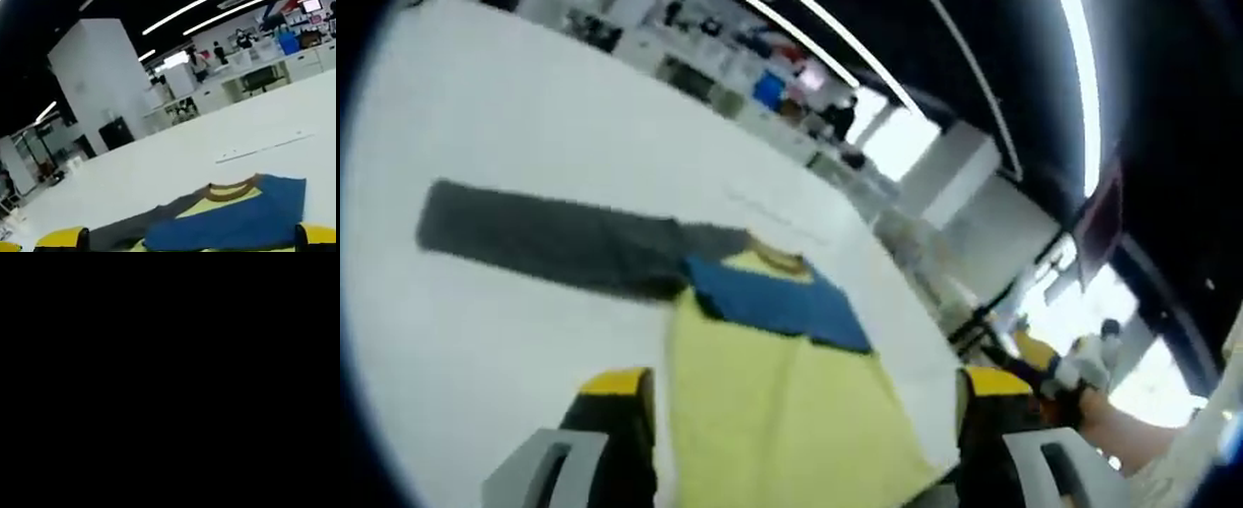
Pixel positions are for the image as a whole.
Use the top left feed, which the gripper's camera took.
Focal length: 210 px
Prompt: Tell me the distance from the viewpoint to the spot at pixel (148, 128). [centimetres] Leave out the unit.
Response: 338.8

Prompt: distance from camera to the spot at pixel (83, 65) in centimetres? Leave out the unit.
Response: 307.6

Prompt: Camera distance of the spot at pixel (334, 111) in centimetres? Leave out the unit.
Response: 49.1

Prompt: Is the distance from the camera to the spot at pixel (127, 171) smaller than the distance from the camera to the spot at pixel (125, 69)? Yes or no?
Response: yes

